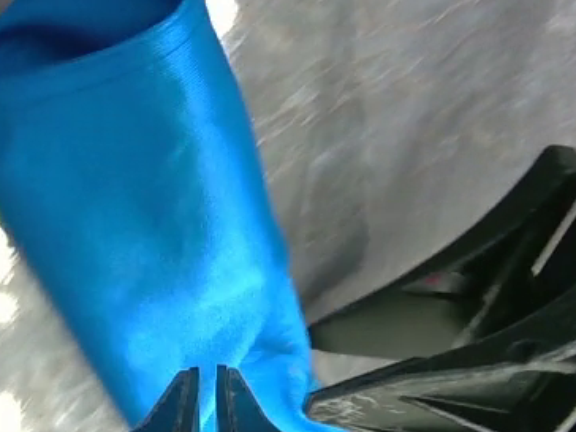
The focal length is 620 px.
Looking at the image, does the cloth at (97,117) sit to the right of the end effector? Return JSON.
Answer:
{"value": false}
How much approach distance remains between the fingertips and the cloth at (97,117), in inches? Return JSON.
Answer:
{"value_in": 1.8}
